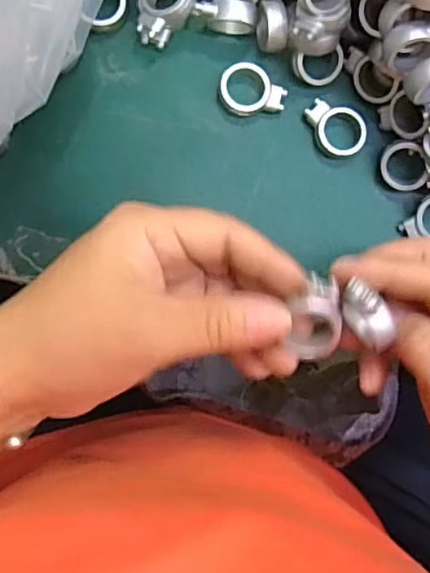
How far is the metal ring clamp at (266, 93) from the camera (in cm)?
30.4
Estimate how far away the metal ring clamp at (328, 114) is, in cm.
31.0
